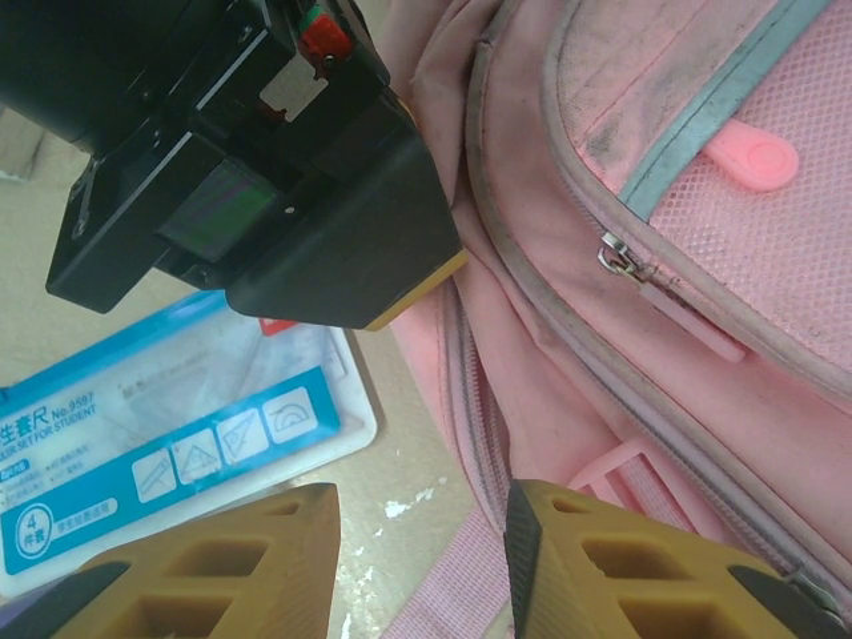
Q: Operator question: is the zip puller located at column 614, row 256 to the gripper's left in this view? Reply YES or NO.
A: NO
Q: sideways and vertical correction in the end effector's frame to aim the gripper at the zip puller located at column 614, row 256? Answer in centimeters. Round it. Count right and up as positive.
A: (5, 3)
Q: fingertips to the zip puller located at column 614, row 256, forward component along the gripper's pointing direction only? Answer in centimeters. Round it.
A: 6
